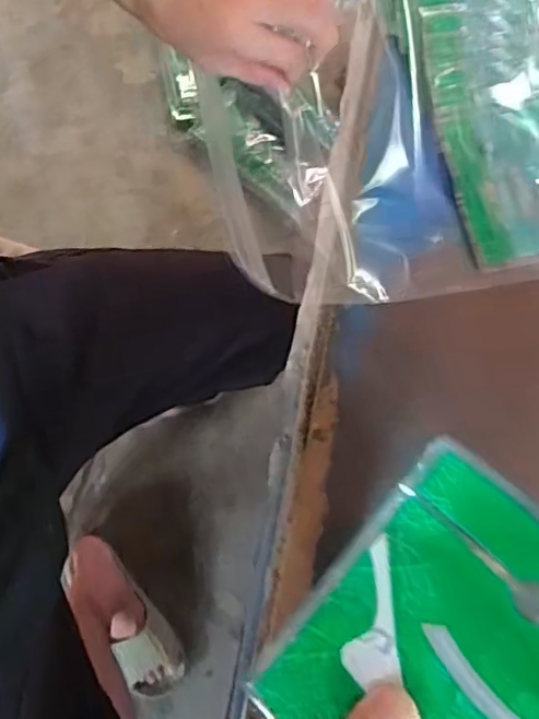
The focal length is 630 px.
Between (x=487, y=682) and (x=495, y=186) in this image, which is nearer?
(x=487, y=682)

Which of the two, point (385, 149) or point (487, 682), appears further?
point (385, 149)

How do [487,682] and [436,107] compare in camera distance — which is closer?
[487,682]

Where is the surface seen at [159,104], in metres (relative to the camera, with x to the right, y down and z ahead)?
(-0.218, -0.516, 1.154)

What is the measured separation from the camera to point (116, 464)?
1.12 metres

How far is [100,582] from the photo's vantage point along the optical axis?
0.99 metres

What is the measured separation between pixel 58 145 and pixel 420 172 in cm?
88.7

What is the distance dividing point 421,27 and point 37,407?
1.401 feet

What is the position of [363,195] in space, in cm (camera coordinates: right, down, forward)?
(6.4, -12.1, 44.5)

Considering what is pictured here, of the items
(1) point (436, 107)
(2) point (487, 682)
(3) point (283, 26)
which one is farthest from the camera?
(1) point (436, 107)

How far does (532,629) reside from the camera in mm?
286

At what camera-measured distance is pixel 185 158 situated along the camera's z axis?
1.16 metres

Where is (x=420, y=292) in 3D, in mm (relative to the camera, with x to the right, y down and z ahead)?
(95, -52, 437)

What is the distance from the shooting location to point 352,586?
0.30 m

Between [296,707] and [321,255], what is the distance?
0.828 ft

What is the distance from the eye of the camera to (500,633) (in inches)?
11.33

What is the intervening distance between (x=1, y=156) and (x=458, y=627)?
43.48 inches

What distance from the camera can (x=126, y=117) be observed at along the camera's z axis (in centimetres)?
114.5

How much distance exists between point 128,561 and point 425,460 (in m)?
0.88

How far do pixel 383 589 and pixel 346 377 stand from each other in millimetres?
161

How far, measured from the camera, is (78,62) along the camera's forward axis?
3.692ft

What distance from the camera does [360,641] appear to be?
29.8 cm

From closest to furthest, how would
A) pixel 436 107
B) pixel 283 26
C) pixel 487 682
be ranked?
pixel 487 682
pixel 283 26
pixel 436 107
